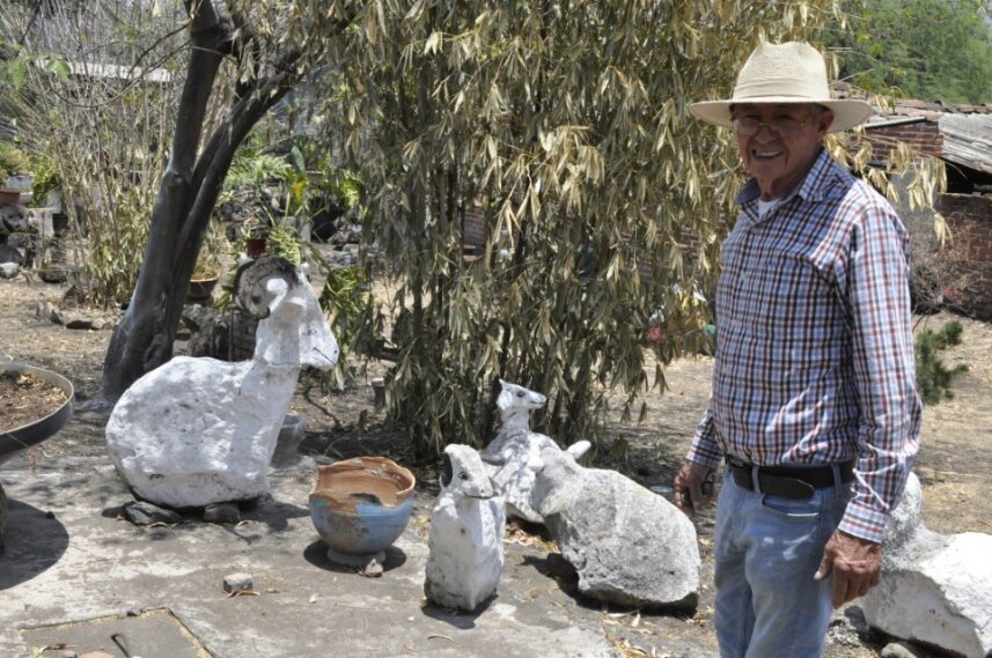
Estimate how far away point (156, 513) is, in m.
5.70
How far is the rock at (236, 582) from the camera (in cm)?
503.9
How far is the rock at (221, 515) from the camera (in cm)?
577.3
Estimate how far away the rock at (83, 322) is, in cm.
1145.3
